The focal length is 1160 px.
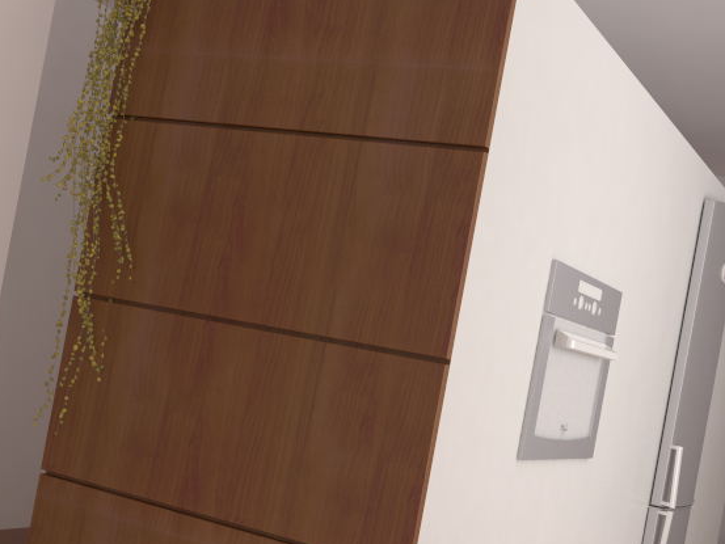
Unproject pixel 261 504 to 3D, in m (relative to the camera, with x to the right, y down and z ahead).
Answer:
(-0.20, 0.46, 2.28)

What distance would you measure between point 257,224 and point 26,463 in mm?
3258

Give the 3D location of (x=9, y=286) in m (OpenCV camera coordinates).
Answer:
(-1.52, 0.06, 4.96)

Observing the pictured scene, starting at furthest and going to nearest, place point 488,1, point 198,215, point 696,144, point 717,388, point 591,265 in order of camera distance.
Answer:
point 696,144 → point 717,388 → point 591,265 → point 198,215 → point 488,1

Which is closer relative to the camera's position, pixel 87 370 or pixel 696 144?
pixel 87 370

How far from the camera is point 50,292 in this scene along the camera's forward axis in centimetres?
519

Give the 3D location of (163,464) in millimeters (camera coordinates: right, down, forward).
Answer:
(-414, 400, 2389)

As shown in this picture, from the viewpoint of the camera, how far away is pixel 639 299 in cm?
338

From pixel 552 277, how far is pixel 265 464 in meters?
0.79

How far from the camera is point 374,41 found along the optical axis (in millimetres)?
2306

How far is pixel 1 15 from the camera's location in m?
5.12

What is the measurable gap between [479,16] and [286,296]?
65 centimetres

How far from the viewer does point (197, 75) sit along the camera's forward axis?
97.7 inches

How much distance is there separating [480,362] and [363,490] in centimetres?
35

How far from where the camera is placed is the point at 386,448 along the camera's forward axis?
2175 mm

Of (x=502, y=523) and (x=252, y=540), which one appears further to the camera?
(x=502, y=523)

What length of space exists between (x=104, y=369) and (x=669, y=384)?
2.15 meters

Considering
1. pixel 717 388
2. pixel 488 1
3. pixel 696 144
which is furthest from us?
pixel 696 144

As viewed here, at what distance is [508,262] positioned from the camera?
237 cm

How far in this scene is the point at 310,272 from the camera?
90.5 inches

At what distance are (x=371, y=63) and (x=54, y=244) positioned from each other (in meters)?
3.21

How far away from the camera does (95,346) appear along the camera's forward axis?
2506 millimetres

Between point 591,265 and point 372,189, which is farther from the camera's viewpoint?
point 591,265
